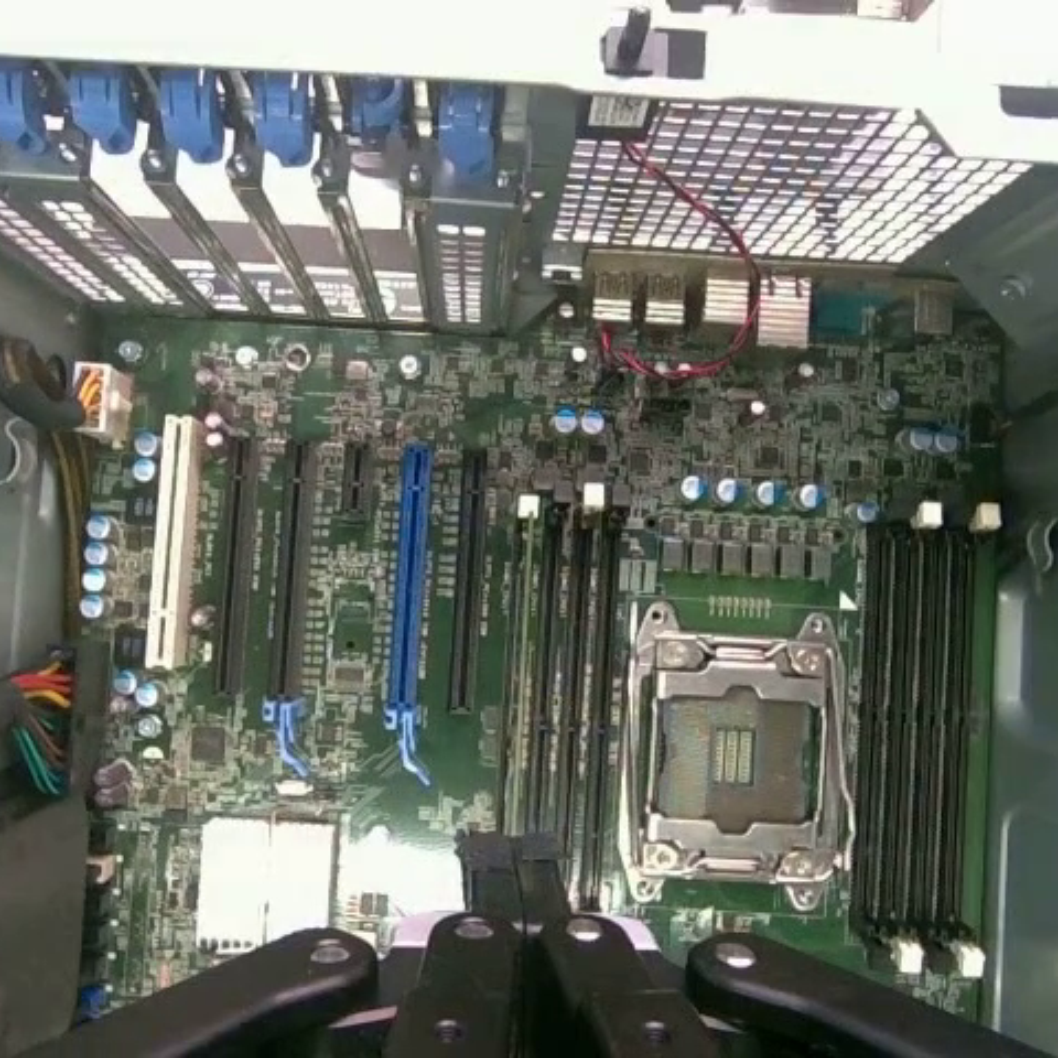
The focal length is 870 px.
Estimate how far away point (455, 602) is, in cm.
29.8
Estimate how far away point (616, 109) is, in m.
0.171
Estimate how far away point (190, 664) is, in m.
0.303
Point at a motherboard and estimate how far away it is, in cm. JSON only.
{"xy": [428, 594], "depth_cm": 30.5}
